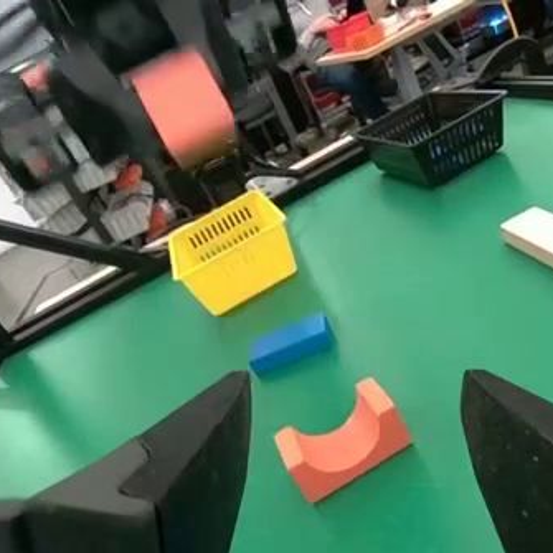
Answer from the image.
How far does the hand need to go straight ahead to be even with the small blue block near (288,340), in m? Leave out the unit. 0.257
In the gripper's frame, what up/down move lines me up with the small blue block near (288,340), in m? down: 0.109
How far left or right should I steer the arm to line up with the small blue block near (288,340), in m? left: 0.022
